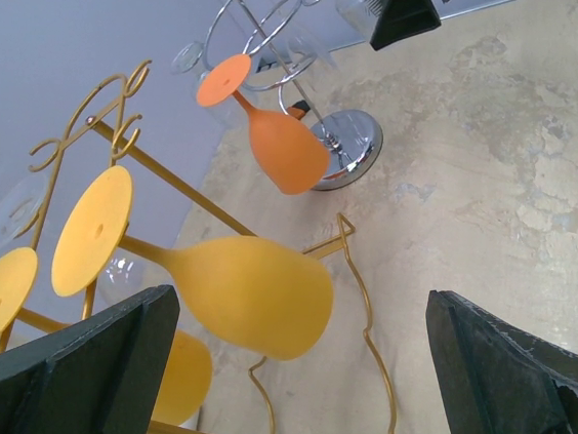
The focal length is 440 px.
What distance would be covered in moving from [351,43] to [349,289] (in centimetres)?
56.2

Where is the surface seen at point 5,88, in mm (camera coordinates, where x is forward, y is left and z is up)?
(619, 377, 170)

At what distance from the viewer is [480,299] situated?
0.449 metres

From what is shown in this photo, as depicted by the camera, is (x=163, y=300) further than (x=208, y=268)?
No

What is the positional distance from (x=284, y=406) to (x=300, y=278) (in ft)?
0.886

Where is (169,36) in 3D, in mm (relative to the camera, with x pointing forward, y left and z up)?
(826, 215, 328)

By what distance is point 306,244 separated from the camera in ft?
2.061

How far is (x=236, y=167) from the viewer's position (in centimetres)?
82.7

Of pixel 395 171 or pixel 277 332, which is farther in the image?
pixel 395 171

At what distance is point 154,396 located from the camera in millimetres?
132

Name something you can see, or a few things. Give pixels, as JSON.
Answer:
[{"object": "yellow glass", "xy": [251, 290]}]

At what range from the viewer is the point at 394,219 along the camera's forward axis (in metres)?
0.567

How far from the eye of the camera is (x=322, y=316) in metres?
0.318

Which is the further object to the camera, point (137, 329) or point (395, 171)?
point (395, 171)

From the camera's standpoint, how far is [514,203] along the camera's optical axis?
484 mm

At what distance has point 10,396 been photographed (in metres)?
0.073

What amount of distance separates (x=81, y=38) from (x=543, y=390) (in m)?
0.785

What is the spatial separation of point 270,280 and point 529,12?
60.8cm
